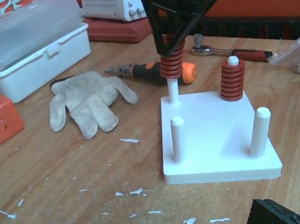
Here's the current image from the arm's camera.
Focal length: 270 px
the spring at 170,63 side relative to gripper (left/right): Right
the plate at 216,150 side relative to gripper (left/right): Right
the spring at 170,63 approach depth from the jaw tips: 0.263m
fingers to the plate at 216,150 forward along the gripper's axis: 0.183m
